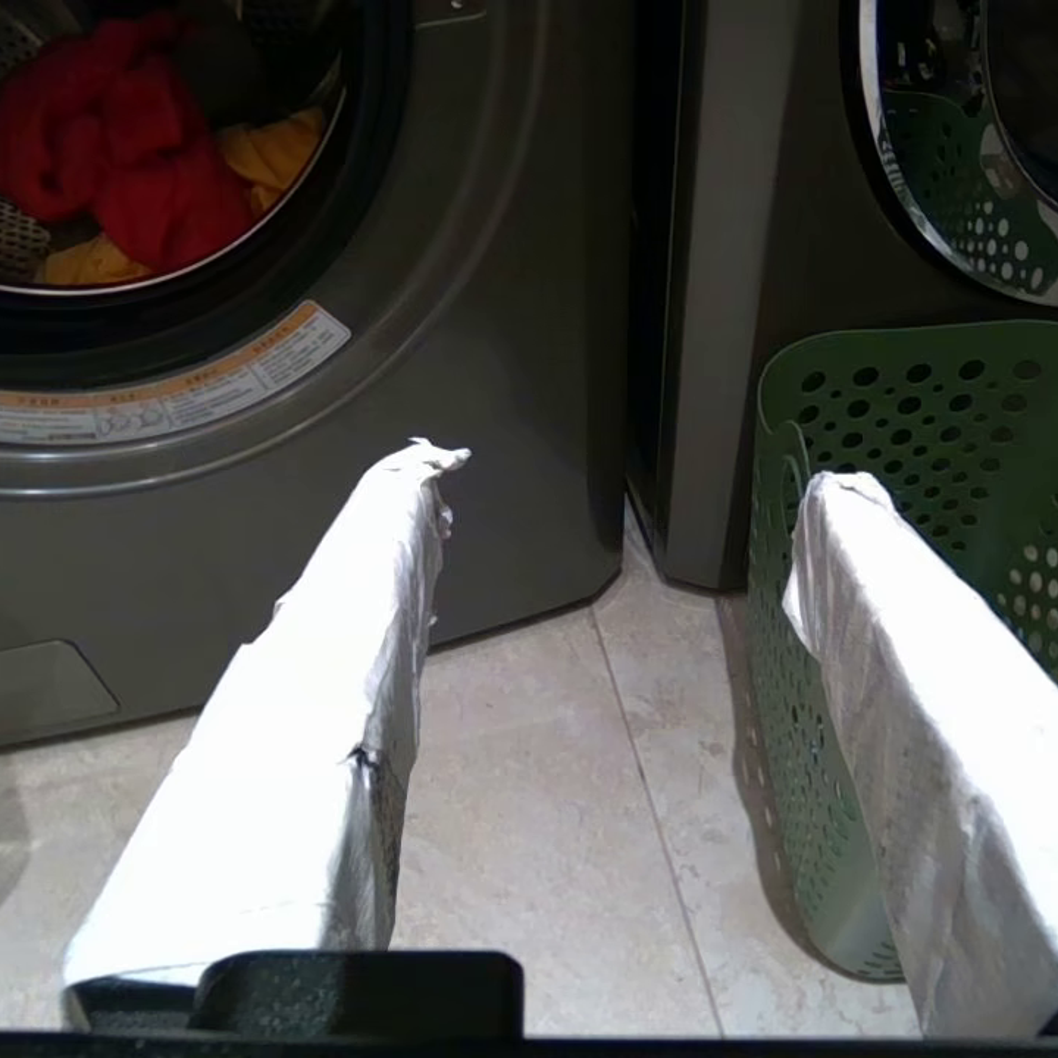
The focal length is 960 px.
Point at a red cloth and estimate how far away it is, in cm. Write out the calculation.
Position in the image: (93, 127)
Edges: (7, 197), (203, 120)
Apparent size = √((203 − 7)² + (197 − 120)²) = 211 px
Physical size ≈ 14.9 cm
Depth = focal length × physical size / apparent size = 960 × 14.9 / 211 = 67.8 cm
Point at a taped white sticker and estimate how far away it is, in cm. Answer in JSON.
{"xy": [105, 416], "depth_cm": 61.9}
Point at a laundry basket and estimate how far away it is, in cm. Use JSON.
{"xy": [1033, 443], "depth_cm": 71.5}
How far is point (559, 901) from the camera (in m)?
0.725
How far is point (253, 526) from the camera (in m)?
0.691
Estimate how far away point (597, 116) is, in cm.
54.8
